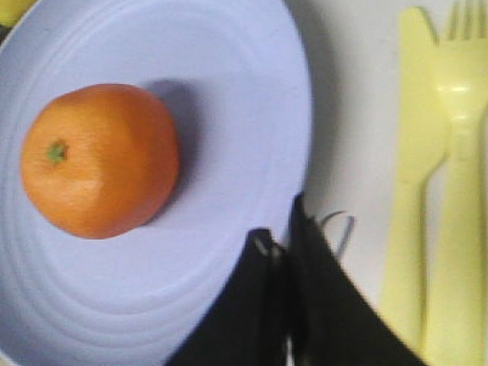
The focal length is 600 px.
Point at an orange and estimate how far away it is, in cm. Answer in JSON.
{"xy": [101, 158], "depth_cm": 25.7}
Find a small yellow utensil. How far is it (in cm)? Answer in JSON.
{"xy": [422, 122], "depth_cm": 25.4}
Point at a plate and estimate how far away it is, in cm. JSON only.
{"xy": [177, 18], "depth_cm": 34.1}
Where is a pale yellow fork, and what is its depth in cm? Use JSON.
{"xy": [469, 46], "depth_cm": 25.0}
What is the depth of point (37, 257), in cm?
34.0
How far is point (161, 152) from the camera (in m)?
0.271
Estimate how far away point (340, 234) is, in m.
0.263
